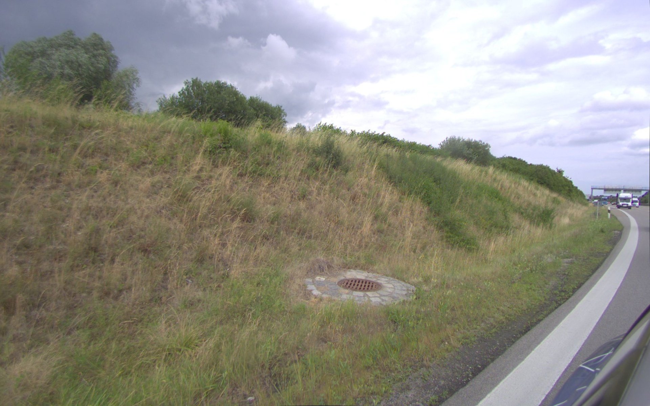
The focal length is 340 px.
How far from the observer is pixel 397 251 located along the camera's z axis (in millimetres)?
8907

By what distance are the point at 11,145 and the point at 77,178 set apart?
132 cm

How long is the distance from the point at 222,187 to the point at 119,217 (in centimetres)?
241

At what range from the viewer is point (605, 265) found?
766cm

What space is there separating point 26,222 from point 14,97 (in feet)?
17.8

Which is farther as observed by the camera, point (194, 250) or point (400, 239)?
point (400, 239)

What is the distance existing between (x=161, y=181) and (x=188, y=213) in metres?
1.08

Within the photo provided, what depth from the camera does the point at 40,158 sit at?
6145mm

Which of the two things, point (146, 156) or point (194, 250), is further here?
point (146, 156)

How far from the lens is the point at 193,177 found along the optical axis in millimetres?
8041

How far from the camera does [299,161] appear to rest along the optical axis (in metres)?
11.1

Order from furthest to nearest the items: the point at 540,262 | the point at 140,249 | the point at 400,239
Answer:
the point at 400,239 → the point at 540,262 → the point at 140,249

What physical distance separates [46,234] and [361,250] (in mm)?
5761

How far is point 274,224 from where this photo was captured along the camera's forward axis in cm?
745

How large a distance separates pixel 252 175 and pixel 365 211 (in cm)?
364

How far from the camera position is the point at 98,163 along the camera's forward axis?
6.76 metres

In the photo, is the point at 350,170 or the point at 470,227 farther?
the point at 470,227

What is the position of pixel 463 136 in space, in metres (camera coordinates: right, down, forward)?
(23.87, -10.14, 56.08)

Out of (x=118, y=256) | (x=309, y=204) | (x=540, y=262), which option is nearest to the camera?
(x=118, y=256)

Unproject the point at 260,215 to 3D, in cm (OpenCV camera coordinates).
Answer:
(-136, 35, 766)

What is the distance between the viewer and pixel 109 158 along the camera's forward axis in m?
7.00

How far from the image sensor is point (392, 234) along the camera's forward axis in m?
9.84

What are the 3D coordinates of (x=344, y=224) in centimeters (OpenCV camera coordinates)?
(62, 63, 886)
